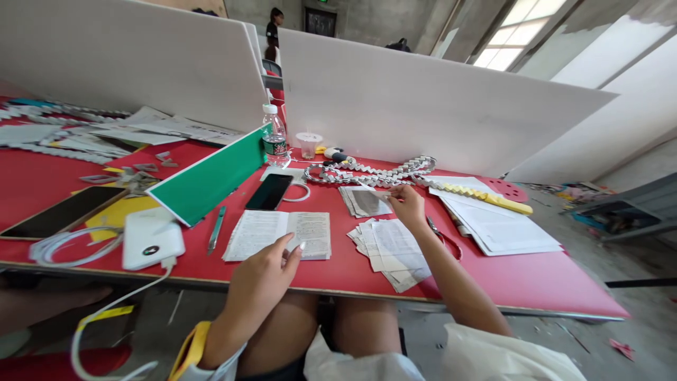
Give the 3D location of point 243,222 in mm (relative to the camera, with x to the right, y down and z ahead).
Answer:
(-210, 87, 352)

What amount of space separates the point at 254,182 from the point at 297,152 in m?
0.235

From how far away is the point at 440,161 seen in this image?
691mm

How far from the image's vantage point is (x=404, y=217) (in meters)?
0.319

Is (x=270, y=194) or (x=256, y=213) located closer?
(x=256, y=213)

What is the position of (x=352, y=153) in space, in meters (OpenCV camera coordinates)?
(0.041, -0.205, 0.661)

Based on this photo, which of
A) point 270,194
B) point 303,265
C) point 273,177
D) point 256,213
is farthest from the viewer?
point 273,177

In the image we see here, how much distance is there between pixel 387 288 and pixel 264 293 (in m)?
0.221

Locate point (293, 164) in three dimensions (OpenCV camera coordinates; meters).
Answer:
(-0.164, -0.124, 0.566)

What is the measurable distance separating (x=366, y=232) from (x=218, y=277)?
29.7 cm

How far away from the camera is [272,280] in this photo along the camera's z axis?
0.200 m

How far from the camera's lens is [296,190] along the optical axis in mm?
462

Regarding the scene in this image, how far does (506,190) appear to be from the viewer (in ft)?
3.772

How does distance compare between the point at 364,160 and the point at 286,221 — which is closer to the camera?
the point at 286,221

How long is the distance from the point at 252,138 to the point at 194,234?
0.323 meters

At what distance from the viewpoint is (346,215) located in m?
0.425

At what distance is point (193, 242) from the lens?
320 millimetres

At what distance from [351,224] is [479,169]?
681 mm

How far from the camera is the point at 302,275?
11.87 inches

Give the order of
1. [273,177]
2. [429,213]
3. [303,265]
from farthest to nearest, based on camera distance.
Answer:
[273,177] > [429,213] > [303,265]

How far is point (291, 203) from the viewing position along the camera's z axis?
1.399ft

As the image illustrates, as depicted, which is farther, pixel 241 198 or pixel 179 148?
pixel 179 148

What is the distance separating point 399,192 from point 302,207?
24.0 cm
